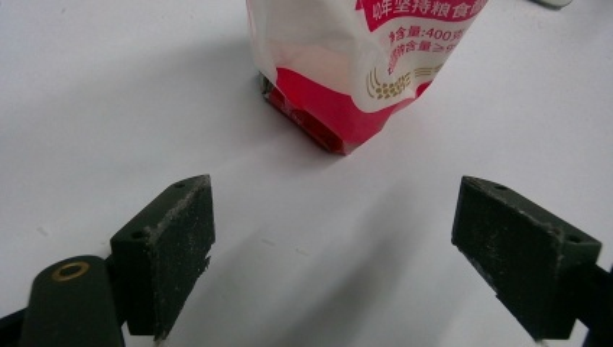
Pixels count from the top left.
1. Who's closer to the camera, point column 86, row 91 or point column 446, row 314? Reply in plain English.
The nearer one is point column 446, row 314.
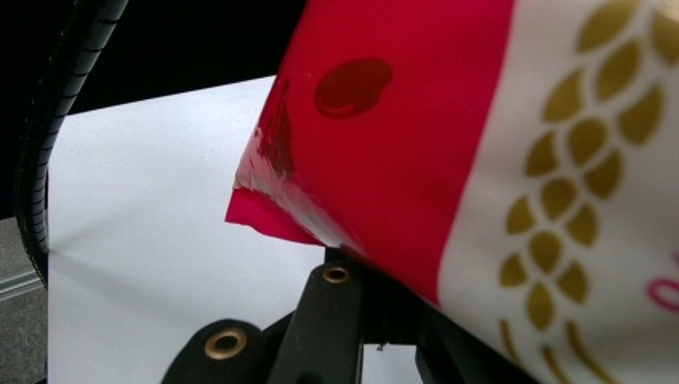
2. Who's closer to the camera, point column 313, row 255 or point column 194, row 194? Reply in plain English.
The nearer one is point column 313, row 255.
